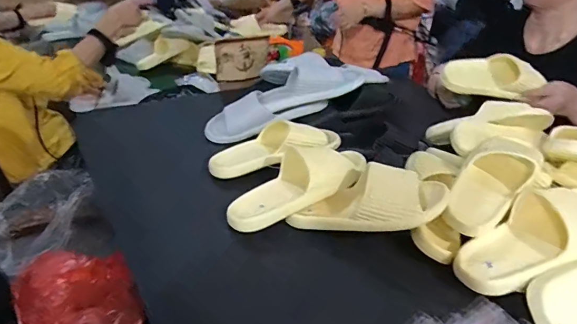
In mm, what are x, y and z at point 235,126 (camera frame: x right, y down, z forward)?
(-115, -76, 881)

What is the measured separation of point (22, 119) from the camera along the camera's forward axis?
43.53 inches

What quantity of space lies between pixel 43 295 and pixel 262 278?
13.69 inches

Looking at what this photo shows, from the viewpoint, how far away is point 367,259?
25.04 inches

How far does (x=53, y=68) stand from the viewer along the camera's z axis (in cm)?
97.7

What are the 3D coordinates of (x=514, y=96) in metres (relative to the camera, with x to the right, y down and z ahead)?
(0.476, -0.139, 0.861)

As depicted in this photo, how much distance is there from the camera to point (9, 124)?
1.096m

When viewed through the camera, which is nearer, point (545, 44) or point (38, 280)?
point (38, 280)

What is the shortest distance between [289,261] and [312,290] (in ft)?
0.192

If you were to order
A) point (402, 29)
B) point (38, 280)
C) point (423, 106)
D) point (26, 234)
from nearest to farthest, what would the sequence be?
1. point (38, 280)
2. point (26, 234)
3. point (423, 106)
4. point (402, 29)

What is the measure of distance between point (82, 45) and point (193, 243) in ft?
2.075

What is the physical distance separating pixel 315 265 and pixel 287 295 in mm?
64

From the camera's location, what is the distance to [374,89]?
1009mm

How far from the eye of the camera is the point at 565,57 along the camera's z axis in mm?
1061

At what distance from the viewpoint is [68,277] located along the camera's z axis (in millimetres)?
677

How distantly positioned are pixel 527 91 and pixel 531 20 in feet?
1.148

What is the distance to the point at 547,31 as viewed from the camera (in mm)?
1052

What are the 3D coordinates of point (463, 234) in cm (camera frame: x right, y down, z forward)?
(27.0, 11.2, 62.9)

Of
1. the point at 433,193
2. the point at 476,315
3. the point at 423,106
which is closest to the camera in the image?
the point at 476,315

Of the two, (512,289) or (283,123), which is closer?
(512,289)

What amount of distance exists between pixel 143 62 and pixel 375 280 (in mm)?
1231

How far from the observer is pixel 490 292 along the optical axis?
1.757 feet
